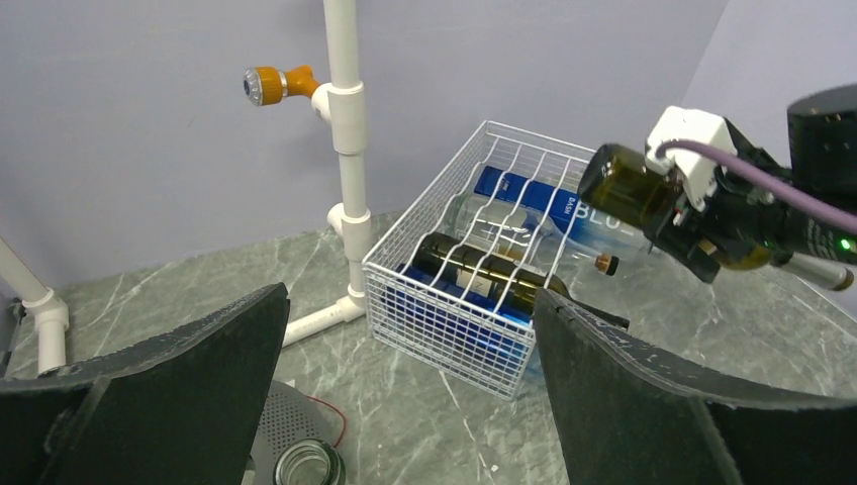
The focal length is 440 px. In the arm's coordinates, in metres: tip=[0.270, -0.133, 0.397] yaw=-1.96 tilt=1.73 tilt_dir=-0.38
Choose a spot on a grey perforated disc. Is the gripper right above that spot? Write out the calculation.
Grey perforated disc: pixel (293, 421)
Where the gripper would land: below the picture
Error right in the picture: about -0.115 m
Error up in the picture: about 0.105 m
Picture right, in the arm's axes = (cos(yaw), sin(yaw)) = (cos(-1.96), sin(-1.96)) = (-0.379, -0.925)
Picture up, in the arm's axes = (-sin(yaw), cos(yaw)) = (0.925, -0.379)
Move = error right * picture right + error up * picture up = -0.115 * (-0.379, -0.925) + 0.105 * (0.925, -0.379) = (0.141, 0.067) m
Goal = tip + move = (0.270, -0.133) + (0.141, 0.067) = (0.411, -0.066) m
Distance to move = sqrt(0.141^2 + 0.067^2) = 0.156 m
Lined up (within 0.02 m)? 0.156 >= 0.02, so no
